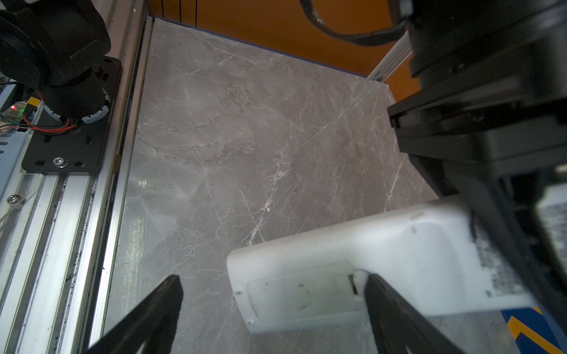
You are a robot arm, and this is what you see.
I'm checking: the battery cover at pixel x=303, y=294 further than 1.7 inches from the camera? yes
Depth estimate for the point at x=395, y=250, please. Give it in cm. About 9.1 centimeters from the camera.
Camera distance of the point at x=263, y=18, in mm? That's 526 millimeters.
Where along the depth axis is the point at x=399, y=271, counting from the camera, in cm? I'd estimate 9.2 centimeters.
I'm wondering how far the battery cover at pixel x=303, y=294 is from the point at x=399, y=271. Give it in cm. Roughly 4.7 centimeters in a straight line.
